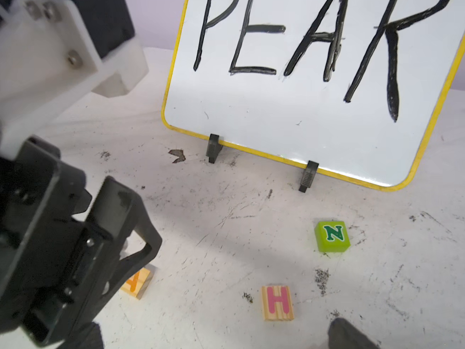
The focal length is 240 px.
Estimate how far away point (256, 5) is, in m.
0.324
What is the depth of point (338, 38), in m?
0.292
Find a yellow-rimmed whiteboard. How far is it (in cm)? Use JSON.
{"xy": [299, 110], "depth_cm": 31.3}
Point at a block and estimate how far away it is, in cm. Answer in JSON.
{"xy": [138, 283], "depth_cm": 26.5}
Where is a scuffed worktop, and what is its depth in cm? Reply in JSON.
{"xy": [427, 284], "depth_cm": 25.6}
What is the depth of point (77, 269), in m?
0.103
